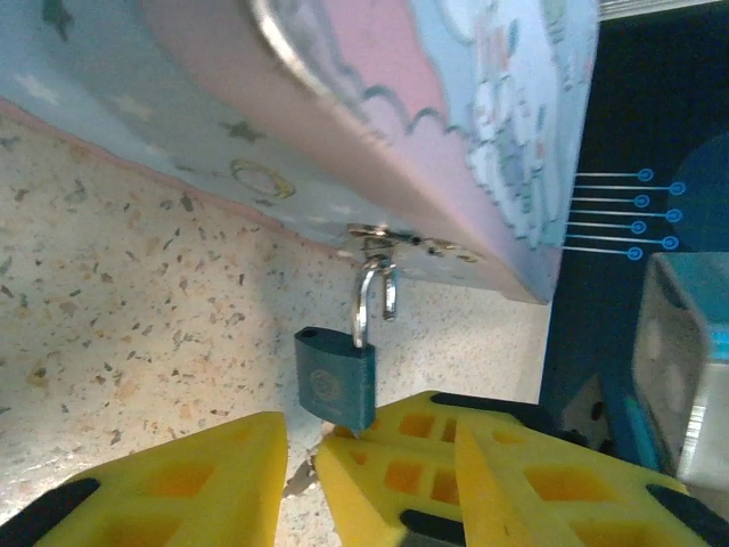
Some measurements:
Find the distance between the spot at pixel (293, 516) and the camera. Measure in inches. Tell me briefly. The depth of the spot at pixel (293, 516) is 7 inches.
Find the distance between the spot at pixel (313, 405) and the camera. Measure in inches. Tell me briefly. The depth of the spot at pixel (313, 405) is 5 inches.
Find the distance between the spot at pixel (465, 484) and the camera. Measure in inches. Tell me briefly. The depth of the spot at pixel (465, 484) is 3 inches.
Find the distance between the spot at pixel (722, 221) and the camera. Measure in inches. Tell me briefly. The depth of the spot at pixel (722, 221) is 22 inches.
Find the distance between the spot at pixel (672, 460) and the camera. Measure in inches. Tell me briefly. The depth of the spot at pixel (672, 460) is 4 inches.
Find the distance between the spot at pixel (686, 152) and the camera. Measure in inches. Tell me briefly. The depth of the spot at pixel (686, 152) is 23 inches.
